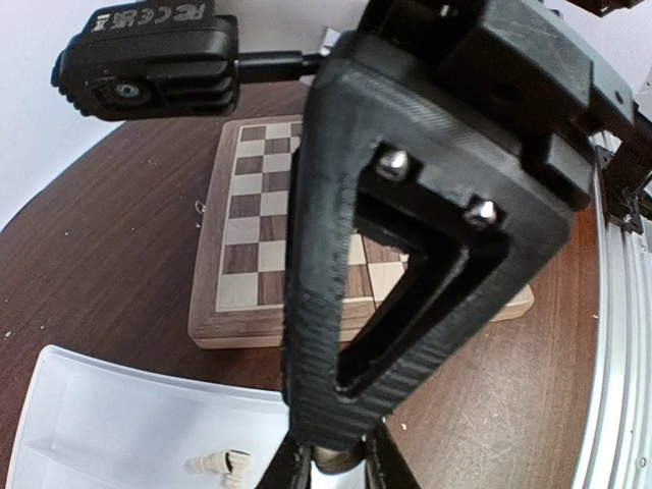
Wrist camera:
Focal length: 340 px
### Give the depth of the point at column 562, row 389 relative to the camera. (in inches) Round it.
9 inches

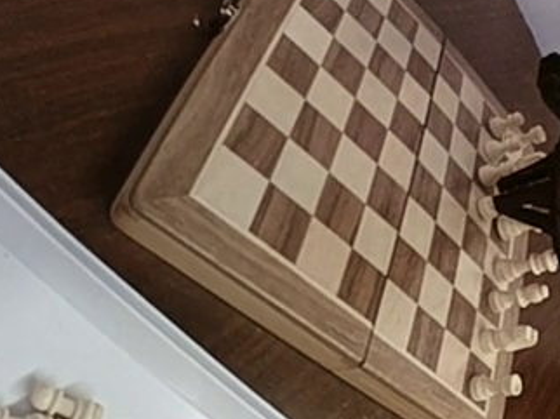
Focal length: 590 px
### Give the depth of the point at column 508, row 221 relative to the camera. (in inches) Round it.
16 inches

